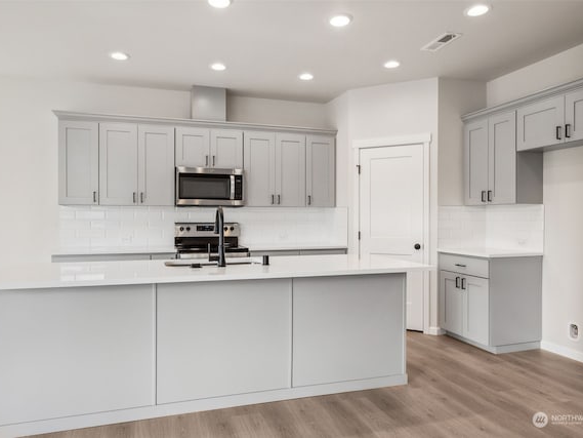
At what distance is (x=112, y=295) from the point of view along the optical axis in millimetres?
2359

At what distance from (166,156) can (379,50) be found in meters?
2.46

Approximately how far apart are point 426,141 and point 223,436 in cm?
348

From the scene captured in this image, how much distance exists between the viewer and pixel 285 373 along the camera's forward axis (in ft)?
8.89

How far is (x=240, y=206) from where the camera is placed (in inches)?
188

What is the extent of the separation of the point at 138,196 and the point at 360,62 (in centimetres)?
268

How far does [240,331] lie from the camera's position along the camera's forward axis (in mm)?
2602

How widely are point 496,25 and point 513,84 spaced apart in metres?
1.28

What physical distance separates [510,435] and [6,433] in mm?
2809

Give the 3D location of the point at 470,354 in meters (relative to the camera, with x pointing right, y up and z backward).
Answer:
(1.63, -1.23, -3.75)

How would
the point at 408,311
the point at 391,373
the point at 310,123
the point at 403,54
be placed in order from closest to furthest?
the point at 391,373, the point at 403,54, the point at 408,311, the point at 310,123

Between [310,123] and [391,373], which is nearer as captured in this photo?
[391,373]

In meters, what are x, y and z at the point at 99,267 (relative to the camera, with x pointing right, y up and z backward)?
(-1.26, -0.32, -2.66)

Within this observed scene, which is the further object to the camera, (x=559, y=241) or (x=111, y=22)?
(x=559, y=241)

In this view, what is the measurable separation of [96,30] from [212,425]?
10.0 feet

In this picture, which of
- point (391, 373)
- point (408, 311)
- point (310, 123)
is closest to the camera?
point (391, 373)

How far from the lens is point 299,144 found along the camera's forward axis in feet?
16.4

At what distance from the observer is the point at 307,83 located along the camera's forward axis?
4.61 m

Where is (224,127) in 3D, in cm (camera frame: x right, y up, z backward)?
(-77, 105, -469)

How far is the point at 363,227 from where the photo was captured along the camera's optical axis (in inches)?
187

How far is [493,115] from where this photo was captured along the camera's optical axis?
4106 millimetres

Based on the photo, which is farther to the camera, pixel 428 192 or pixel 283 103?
pixel 283 103

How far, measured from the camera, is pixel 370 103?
15.5 feet
